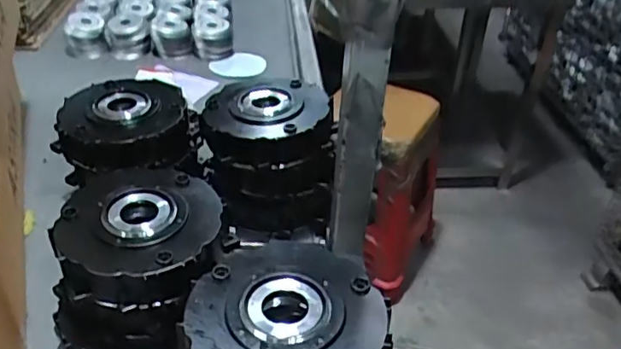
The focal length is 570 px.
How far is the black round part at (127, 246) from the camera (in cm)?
59.9
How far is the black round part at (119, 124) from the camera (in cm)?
79.0
